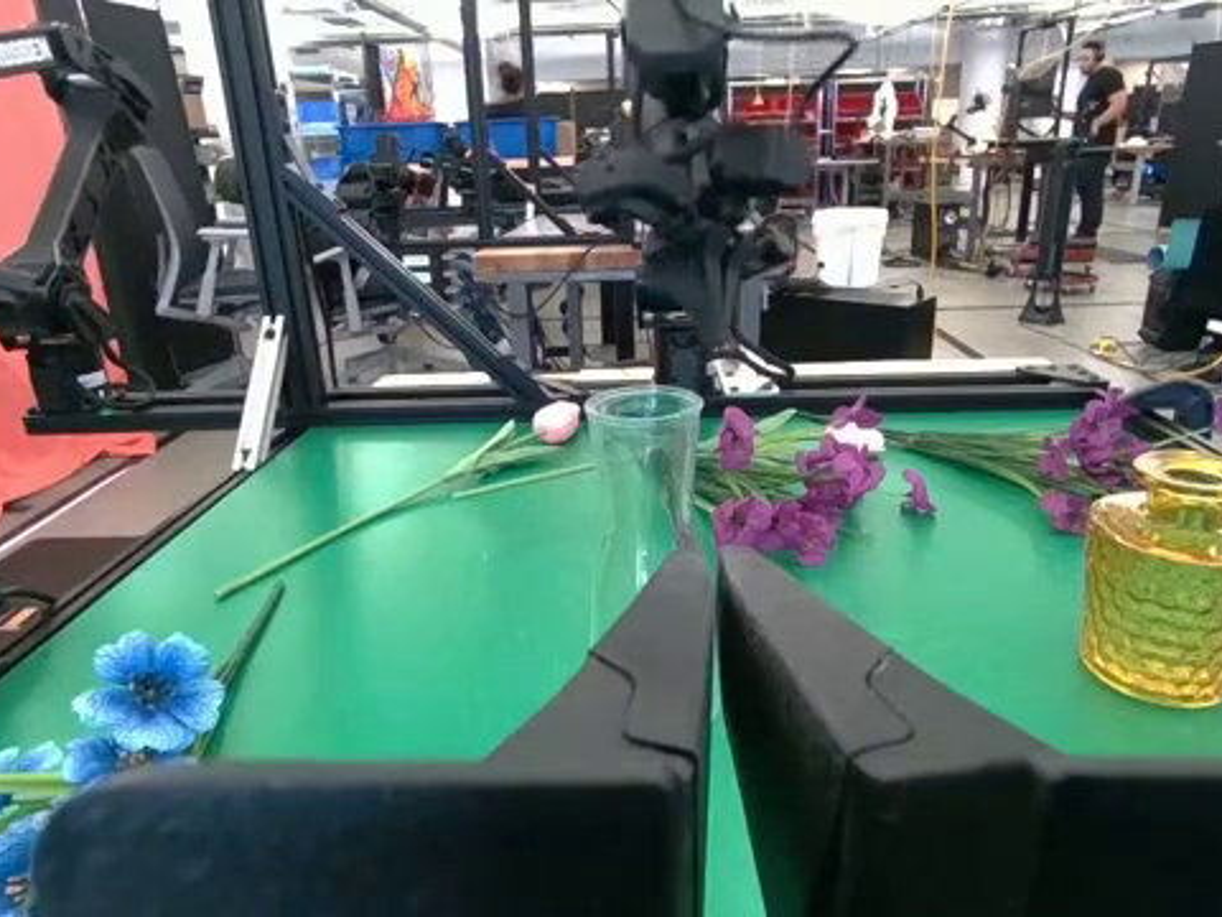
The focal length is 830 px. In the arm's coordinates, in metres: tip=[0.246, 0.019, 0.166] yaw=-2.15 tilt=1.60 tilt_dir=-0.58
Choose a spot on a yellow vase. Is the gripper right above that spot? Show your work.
Yellow vase: at (1182, 599)
Going straight down, the gripper lands: below the picture
Offset right in the picture ≈ 0.215 m
Offset up in the picture ≈ 0.199 m
Picture right, in the arm's axes = (cos(yaw), sin(yaw)) = (cos(-2.15), sin(-2.15)) = (-0.547, -0.837)
Picture up, in the arm's axes = (-sin(yaw), cos(yaw)) = (0.837, -0.547)
Move = offset right * picture right + offset up * picture up = 0.215 * (-0.547, -0.837) + 0.199 * (0.837, -0.547) = (0.049, -0.289) m
Target = tip + move = (0.246, 0.019) + (0.049, -0.289) = (0.295, -0.270) m
Distance to move = sqrt(0.049^2 + (-0.289)^2) = 0.293 m
Lined up (within 0.02 m)? 0.293 >= 0.02, so no
